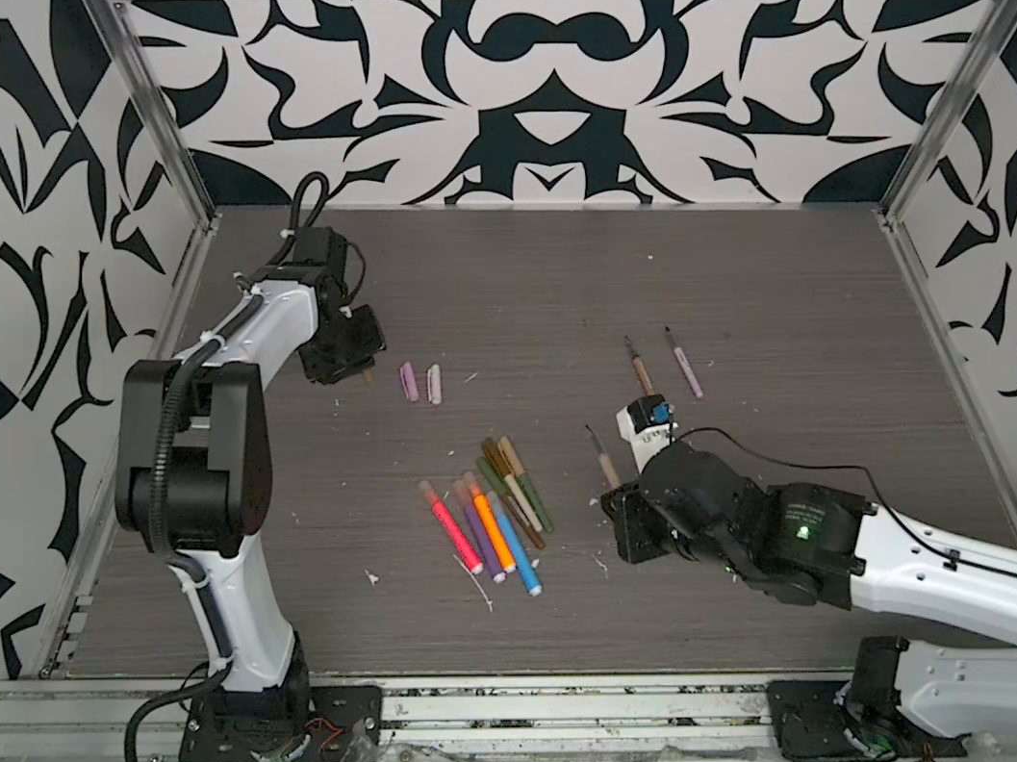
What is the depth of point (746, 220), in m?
1.256
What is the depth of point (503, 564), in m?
0.851
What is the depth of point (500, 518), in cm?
88.1
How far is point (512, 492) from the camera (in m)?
0.909
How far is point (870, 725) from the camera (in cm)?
65.3
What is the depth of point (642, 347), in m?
1.056
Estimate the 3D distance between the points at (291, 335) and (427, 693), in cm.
42.2
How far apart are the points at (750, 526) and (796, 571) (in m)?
0.049
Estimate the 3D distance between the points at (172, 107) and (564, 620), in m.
0.924
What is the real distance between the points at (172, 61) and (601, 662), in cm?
98.1
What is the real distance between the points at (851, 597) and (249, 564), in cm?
44.7
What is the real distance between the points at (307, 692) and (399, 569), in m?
0.181
